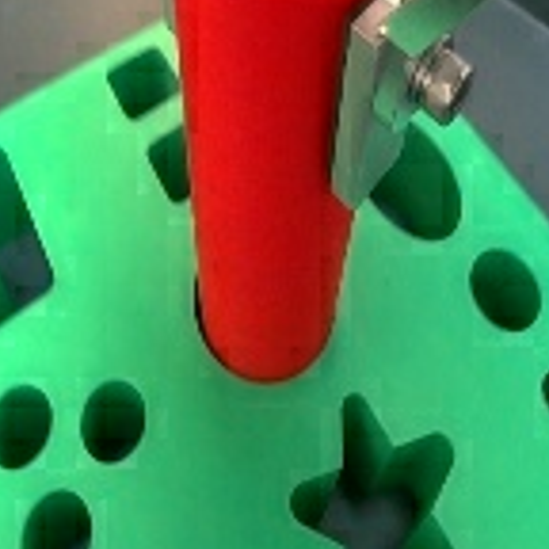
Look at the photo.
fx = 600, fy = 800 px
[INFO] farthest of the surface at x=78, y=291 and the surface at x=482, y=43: the surface at x=482, y=43
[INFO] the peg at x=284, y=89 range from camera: 0.114m
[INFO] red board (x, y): not found
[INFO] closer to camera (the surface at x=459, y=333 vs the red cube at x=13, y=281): not in frame
